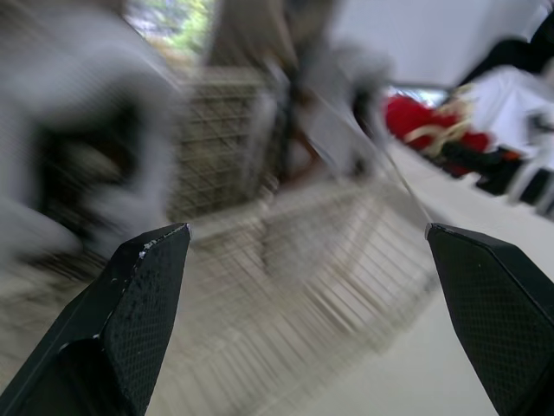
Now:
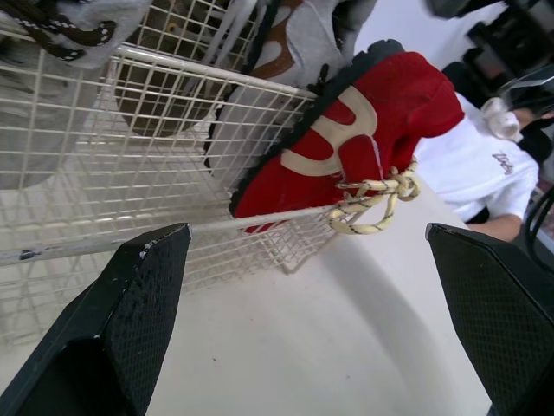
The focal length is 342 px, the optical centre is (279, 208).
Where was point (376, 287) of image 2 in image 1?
hidden
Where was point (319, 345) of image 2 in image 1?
out of view
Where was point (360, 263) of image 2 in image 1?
hidden
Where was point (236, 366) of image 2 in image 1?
out of view
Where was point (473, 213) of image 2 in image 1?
out of view
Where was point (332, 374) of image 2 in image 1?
out of view
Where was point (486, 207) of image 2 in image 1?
out of view
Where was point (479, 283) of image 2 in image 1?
on the gripper
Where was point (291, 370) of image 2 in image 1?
out of view
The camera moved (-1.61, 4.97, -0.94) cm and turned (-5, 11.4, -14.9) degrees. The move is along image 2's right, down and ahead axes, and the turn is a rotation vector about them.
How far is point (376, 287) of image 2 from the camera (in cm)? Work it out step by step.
Match in image 1: hidden, so can't triangulate
Depth by eye ≈ 34.9 cm
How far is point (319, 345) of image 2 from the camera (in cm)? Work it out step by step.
Match in image 1: out of view, so can't triangulate
Depth by eye ≈ 25.4 cm
